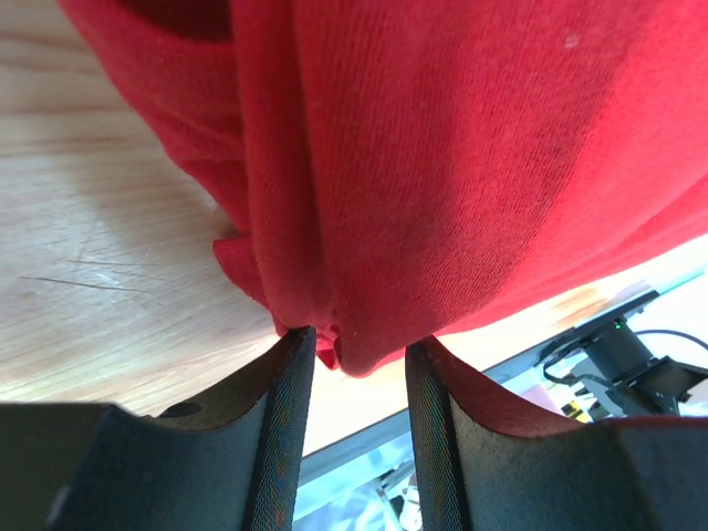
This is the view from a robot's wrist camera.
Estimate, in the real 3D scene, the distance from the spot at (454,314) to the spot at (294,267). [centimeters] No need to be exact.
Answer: 5
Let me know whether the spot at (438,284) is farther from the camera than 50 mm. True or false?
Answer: True.
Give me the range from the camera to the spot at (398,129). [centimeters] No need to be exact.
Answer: 7
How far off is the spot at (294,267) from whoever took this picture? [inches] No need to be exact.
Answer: 4
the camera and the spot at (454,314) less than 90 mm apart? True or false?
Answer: False.
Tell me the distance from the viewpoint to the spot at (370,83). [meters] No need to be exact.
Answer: 0.06
